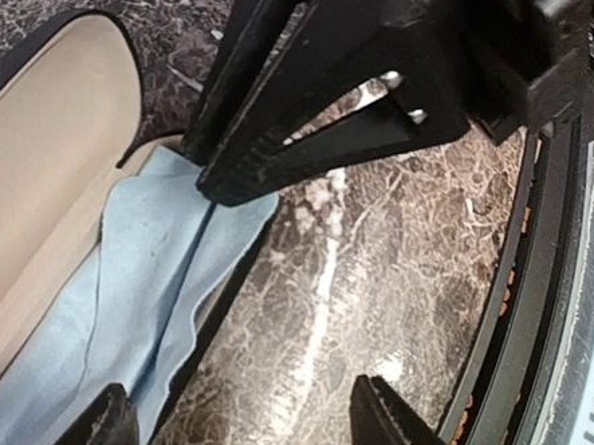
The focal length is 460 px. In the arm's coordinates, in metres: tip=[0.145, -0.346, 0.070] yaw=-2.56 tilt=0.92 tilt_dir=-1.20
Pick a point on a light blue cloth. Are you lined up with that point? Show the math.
Light blue cloth: pixel (120, 325)
Going straight down, the gripper lands at: (200, 393)
Error right in the picture ~ -0.028 m
Error up in the picture ~ 0.022 m
Picture right, in the arm's axes = (cos(yaw), sin(yaw)) = (cos(-2.56), sin(-2.56)) = (-0.836, -0.549)
Picture up, in the arm's axes = (-sin(yaw), cos(yaw)) = (0.549, -0.836)
Move = error right * picture right + error up * picture up = -0.028 * (-0.836, -0.549) + 0.022 * (0.549, -0.836) = (0.035, -0.003) m
Target = tip + move = (0.145, -0.346) + (0.035, -0.003) = (0.180, -0.349) m
Length of the move = sqrt(0.035**2 + (-0.003)**2) = 0.035 m
Lined up (within 0.02 m)? 0.035 >= 0.02, so no
